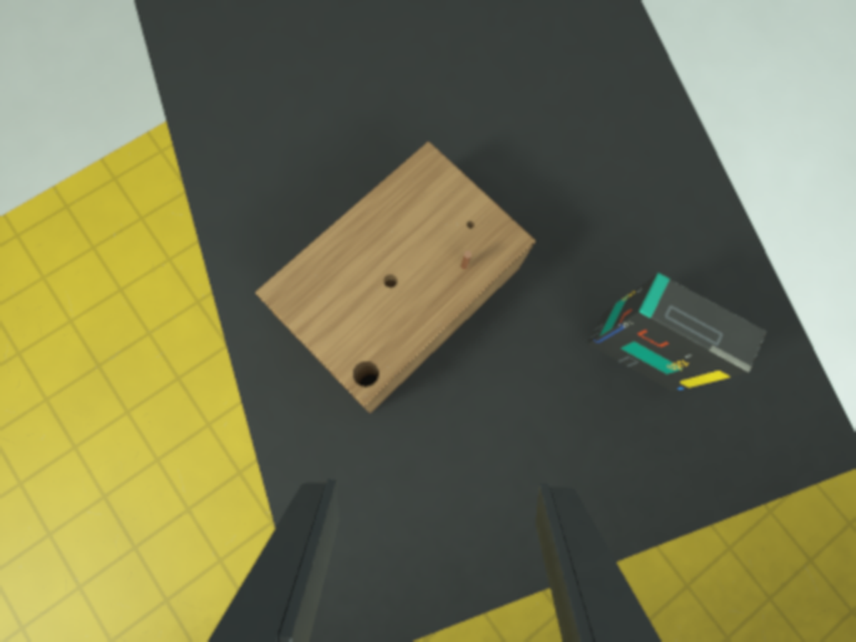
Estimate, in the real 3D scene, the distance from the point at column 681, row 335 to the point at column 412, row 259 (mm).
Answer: 179 mm
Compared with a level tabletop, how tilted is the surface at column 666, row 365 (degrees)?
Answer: 90°
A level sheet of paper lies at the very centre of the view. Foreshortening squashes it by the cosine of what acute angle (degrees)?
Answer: 14°
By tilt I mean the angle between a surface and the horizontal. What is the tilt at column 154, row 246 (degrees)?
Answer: 0°
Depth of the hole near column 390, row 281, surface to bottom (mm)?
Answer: 12 mm
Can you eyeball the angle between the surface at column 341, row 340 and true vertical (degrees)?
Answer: 90°
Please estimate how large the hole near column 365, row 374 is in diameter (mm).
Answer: 18 mm
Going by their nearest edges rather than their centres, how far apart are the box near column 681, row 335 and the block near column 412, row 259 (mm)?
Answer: 76 mm
